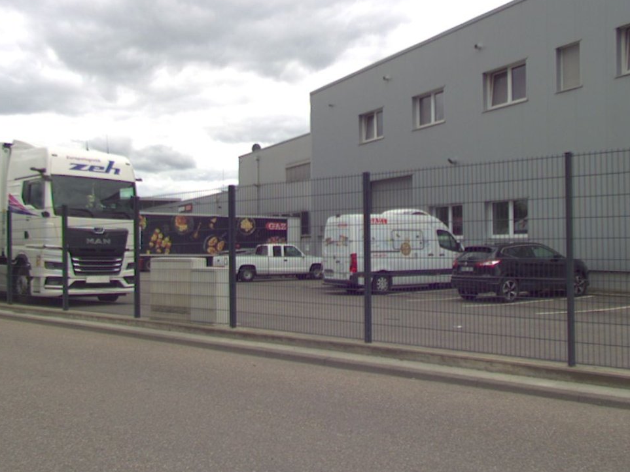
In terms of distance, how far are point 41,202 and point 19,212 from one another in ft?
1.90

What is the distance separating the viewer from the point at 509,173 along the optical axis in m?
22.7

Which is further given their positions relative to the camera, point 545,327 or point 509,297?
point 509,297

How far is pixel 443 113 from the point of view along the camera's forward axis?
2649 centimetres

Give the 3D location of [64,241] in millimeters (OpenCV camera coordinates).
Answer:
(-4993, 109, 12913)

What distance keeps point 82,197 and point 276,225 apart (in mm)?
31209

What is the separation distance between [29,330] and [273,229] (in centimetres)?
3621

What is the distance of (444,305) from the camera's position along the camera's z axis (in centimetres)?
1726

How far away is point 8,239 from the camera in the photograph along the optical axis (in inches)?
635

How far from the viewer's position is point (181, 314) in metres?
10.5

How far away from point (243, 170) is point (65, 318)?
158 ft

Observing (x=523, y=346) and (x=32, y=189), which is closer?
(x=523, y=346)

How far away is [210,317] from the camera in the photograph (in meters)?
10.0

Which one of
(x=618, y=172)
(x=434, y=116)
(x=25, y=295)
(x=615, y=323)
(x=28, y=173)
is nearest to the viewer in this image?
(x=615, y=323)

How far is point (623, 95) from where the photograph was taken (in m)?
18.9

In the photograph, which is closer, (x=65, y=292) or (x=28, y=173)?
(x=65, y=292)

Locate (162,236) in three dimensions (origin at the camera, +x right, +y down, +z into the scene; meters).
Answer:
(-2.50, 0.02, 10.67)

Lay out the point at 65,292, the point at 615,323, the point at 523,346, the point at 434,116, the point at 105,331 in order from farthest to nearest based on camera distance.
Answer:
the point at 434,116
the point at 65,292
the point at 615,323
the point at 105,331
the point at 523,346

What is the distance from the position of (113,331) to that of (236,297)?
2683mm

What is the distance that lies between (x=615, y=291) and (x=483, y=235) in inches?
226

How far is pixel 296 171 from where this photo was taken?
50.6 metres

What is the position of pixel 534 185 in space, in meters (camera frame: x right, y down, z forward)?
(7.30, -1.65, 21.81)

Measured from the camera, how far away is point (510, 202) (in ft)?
75.8
